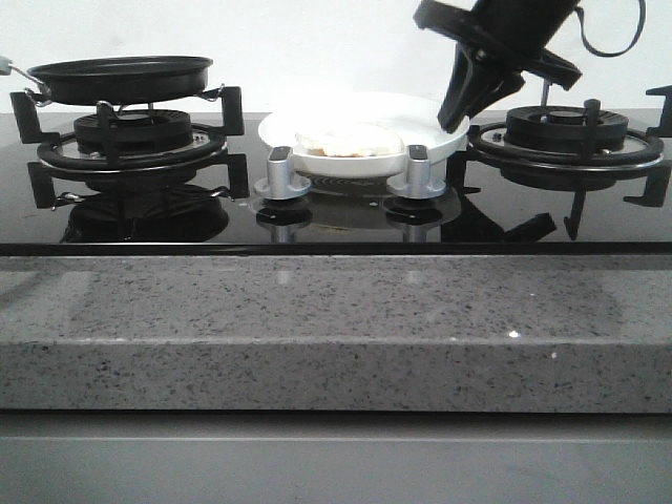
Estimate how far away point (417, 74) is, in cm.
76.4
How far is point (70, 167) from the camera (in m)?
0.454
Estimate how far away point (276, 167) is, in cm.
34.1
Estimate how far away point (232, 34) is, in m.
0.750
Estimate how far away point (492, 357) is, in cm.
23.4
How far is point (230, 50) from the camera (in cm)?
75.7
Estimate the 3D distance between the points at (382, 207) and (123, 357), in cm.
22.5
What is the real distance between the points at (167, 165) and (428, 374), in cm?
32.4
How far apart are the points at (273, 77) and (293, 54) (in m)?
0.044
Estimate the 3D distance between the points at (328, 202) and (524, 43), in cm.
19.8
